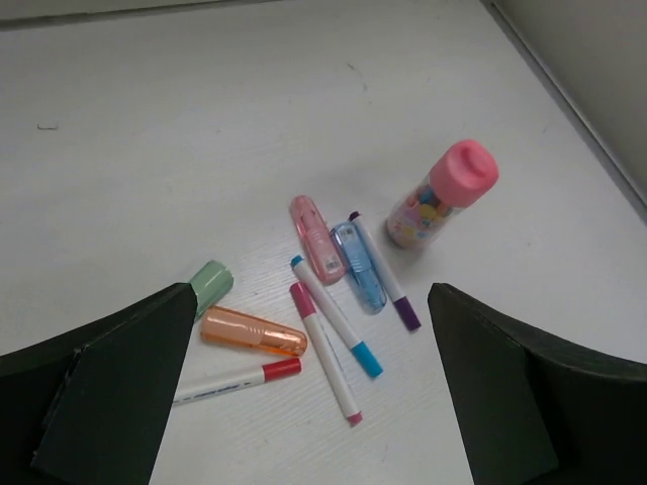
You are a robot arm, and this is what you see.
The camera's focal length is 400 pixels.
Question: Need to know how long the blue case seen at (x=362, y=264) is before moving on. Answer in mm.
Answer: 88 millimetres, roughly.

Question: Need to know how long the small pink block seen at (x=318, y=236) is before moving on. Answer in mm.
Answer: 87 millimetres, roughly.

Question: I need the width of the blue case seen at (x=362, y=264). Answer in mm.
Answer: Roughly 24 millimetres.

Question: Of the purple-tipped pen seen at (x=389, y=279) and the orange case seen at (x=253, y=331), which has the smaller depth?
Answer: Looks like the orange case.

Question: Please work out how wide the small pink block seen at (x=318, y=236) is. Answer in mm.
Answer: About 27 millimetres.

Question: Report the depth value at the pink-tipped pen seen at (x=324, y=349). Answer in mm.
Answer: 321 millimetres or so.

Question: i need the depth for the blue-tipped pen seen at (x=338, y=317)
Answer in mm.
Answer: That's 336 millimetres.

